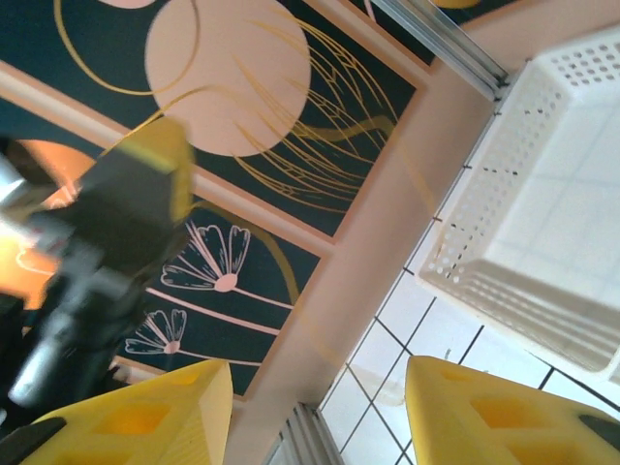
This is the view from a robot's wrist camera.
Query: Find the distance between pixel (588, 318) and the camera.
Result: 37.4 centimeters.
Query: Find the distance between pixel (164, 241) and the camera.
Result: 23.1 centimeters.
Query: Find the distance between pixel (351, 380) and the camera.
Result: 65.4 centimeters.
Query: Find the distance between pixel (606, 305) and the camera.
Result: 36.4 centimeters.
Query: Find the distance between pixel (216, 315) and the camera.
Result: 68.0 centimeters.
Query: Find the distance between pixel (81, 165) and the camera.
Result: 56.5 centimeters.
